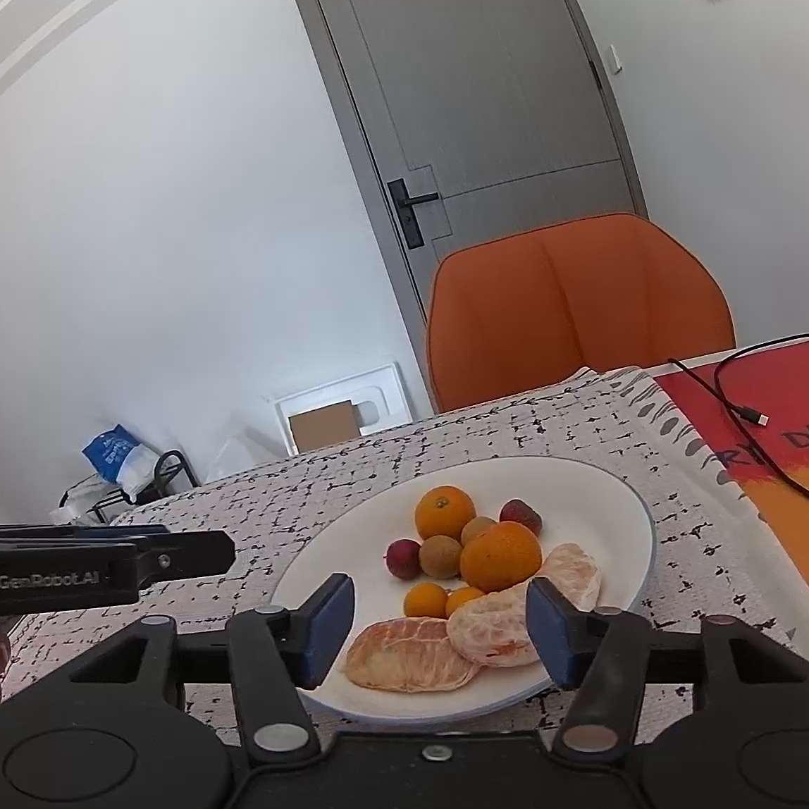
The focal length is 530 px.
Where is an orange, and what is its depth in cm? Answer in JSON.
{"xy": [443, 511], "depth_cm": 31.4}
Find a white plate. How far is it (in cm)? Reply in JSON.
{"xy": [584, 505], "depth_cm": 29.2}
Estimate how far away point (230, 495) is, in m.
0.552
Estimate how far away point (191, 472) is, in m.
1.955
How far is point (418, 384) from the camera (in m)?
1.803
